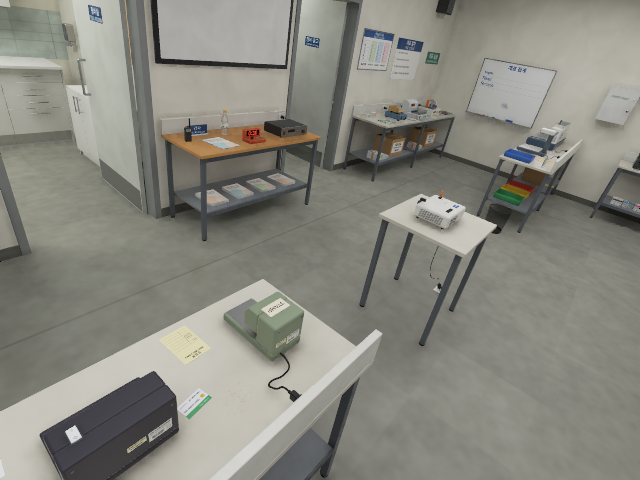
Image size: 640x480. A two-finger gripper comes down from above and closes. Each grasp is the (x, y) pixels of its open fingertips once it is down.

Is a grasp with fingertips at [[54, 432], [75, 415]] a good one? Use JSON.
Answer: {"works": false, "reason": "misses"}

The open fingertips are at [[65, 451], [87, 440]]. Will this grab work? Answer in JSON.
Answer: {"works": false, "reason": "misses"}

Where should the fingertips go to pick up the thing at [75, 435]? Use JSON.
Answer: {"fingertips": [[62, 441], [84, 430]]}

